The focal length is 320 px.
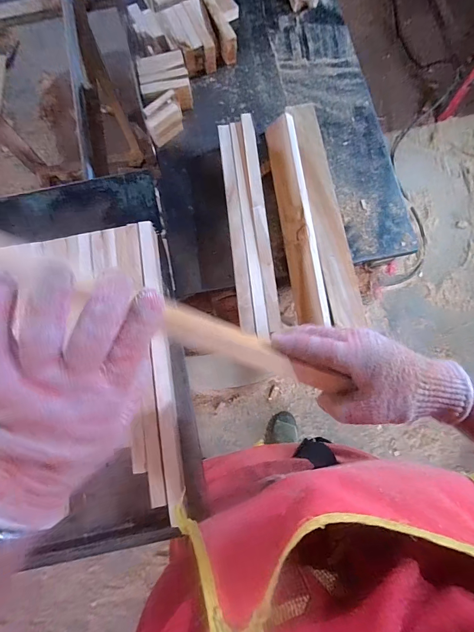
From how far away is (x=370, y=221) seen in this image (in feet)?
1.863

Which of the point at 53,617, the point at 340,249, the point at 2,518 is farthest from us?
the point at 53,617

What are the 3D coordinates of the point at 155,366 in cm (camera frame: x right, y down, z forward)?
(-11.8, 7.3, 46.5)

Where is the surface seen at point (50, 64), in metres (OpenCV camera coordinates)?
(-1.029, -1.386, 1.786)

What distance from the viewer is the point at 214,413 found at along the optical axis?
1.310 metres

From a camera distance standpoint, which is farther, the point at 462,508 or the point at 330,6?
the point at 330,6

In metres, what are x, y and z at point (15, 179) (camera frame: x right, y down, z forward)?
(-1.108, -0.682, 1.617)

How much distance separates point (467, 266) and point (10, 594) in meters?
2.303

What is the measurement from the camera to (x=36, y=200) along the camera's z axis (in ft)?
1.870

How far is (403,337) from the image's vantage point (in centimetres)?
142.9

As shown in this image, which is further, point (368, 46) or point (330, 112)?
point (368, 46)

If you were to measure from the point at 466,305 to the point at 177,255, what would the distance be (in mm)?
1452

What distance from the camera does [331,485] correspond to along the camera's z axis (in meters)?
0.224

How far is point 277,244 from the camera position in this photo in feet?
1.831

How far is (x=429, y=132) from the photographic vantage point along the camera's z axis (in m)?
1.655

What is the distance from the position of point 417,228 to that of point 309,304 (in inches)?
51.50

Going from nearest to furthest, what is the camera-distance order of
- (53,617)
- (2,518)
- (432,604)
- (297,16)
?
(432,604) → (2,518) → (297,16) → (53,617)

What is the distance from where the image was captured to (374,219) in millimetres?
569

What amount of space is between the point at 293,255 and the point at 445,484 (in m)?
0.374

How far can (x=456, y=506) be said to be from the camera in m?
0.209

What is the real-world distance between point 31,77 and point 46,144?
1.814 feet

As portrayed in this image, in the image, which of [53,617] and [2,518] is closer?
[2,518]

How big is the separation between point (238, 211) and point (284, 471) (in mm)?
492
